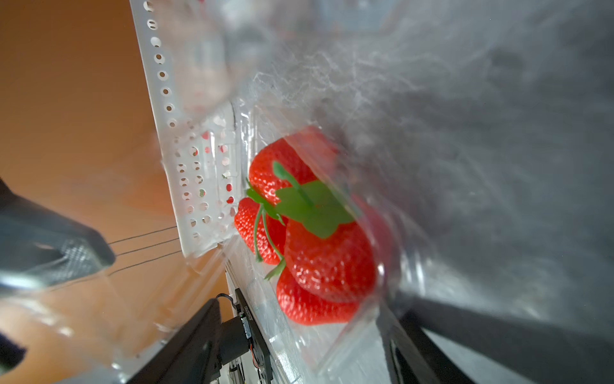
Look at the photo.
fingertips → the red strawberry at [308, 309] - 0.003 m.
